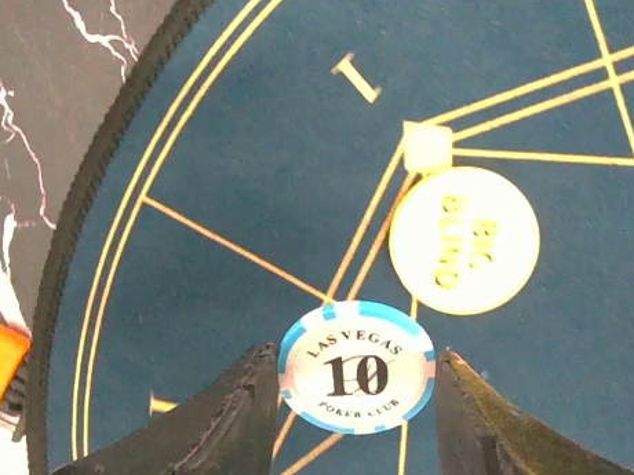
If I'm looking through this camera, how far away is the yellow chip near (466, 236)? Roughly 20.4 centimeters.
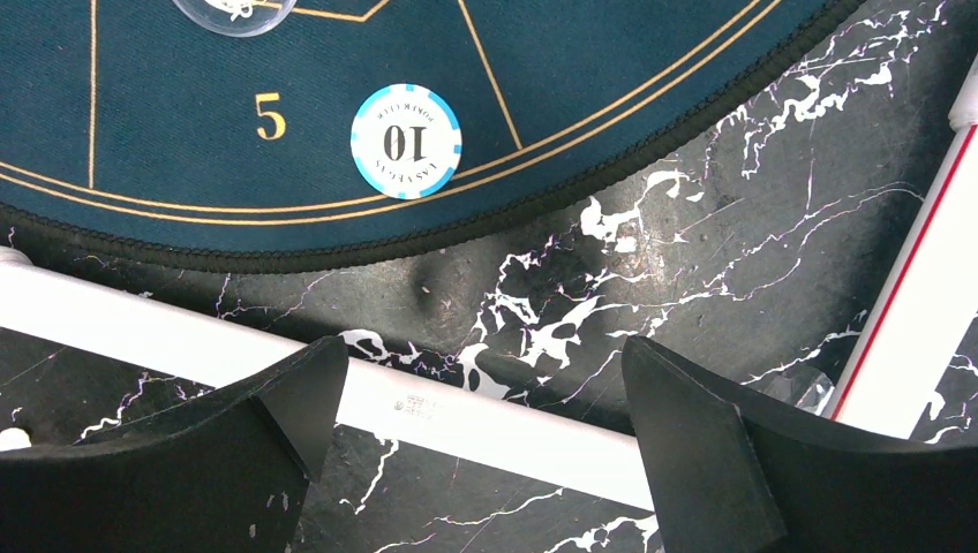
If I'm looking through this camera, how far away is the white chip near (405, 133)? Roughly 18.0 centimeters.
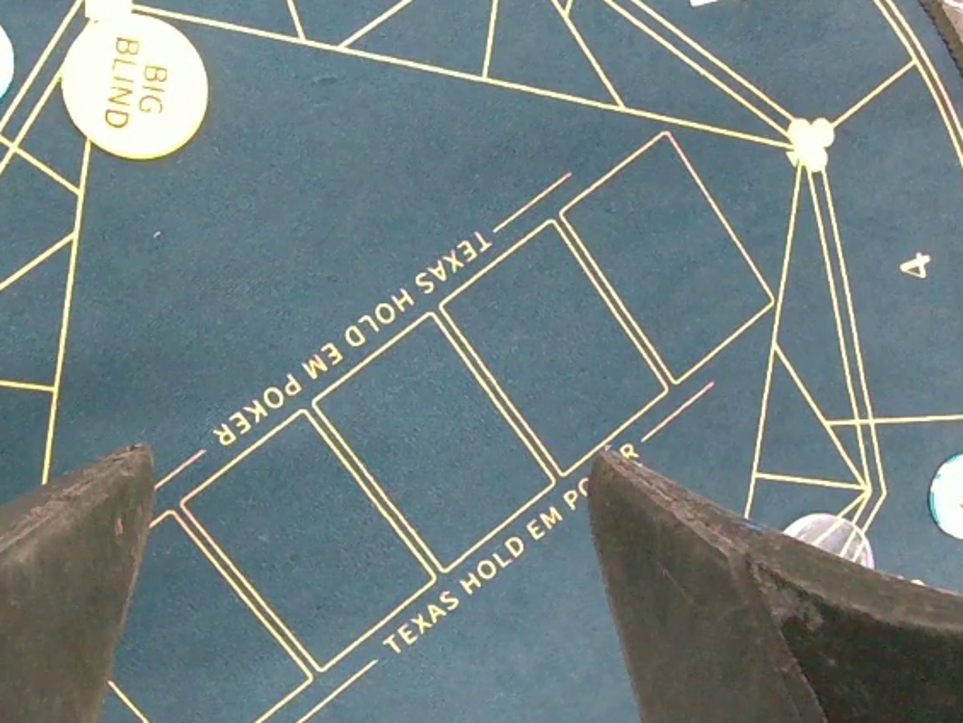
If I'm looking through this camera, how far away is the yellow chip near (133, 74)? Roughly 26.6 centimeters.
